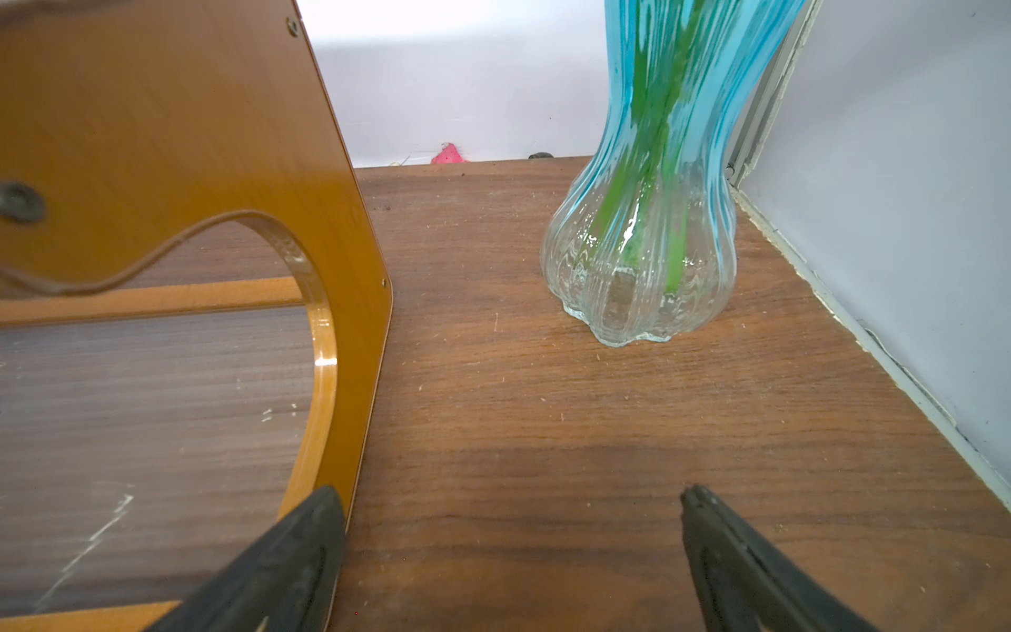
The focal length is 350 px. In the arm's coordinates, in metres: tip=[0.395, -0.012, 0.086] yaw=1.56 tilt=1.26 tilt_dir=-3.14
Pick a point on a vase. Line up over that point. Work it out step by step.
Vase: pixel (640, 264)
Where the gripper would land: (516, 576)
Gap right in the image ≈ 0.069 m
Gap up in the image ≈ 0.120 m
Image right, in the arm's axes = (cos(yaw), sin(yaw)) = (cos(1.56), sin(1.56)) = (0.011, 1.000)
Image up, in the arm's axes = (-sin(yaw), cos(yaw)) = (-1.000, 0.011)
Move = gap right × image right + gap up × image up = 0.069 × (0.011, 1.000) + 0.120 × (-1.000, 0.011) = (-0.119, 0.070) m
Goal = tip + move = (0.395, -0.012) + (-0.119, 0.070) = (0.276, 0.058) m
Length of the move = √((-0.119)² + 0.070²) = 0.138 m
Already lined up (within 0.02 m)? 0.138 ≥ 0.02, so no
